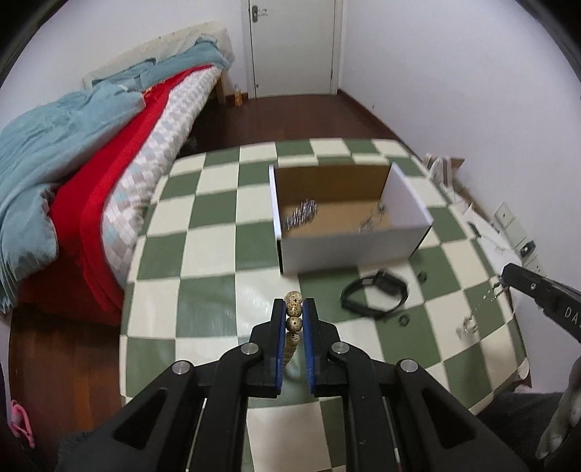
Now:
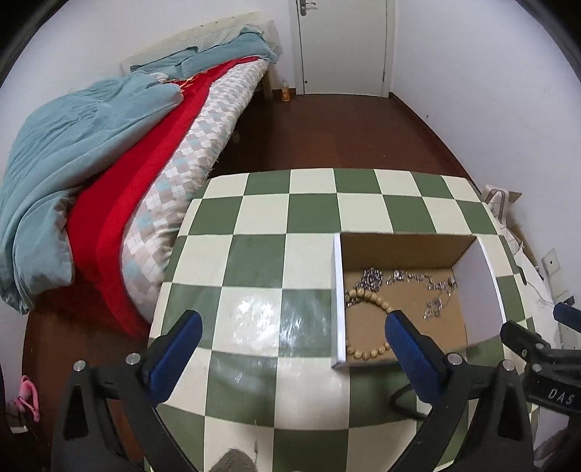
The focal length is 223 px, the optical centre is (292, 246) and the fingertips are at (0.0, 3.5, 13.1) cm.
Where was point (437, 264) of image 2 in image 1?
[366, 196]
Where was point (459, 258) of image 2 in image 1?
[383, 187]
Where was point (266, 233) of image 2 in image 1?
[222, 191]
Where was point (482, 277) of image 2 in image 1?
[402, 194]
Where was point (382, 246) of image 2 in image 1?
[309, 177]
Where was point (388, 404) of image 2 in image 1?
[340, 302]
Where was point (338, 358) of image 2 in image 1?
[275, 236]
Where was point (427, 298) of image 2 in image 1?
[360, 219]
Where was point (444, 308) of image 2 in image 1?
[376, 226]
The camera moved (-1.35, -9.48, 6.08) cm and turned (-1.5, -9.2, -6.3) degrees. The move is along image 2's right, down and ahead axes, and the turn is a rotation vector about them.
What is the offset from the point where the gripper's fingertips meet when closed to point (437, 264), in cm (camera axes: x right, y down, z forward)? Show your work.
Match in image 1: (366, 196)
Lens distortion: too large to triangulate
Depth by eye: about 24.0 cm
Right of the camera: about 18.5 cm
Down from the camera: about 2.3 cm
Offset = (right, down, depth) - fingertips = (18.5, 2.3, 24.0) - (0.0, 3.5, 13.1) = (18.5, -1.2, 10.9) cm
Would the fingertips close on that exact spot? no
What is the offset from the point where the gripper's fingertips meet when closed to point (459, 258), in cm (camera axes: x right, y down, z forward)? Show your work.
Match in image 1: (383, 187)
Lens distortion: too large to triangulate
Depth by eye: about 22.5 cm
Right of the camera: about 21.3 cm
Down from the camera: about 1.5 cm
Offset = (right, down, depth) - fingertips = (21.3, 1.5, 22.5) - (0.0, 3.5, 13.1) = (21.3, -2.0, 9.4) cm
Would the fingertips close on that exact spot? no
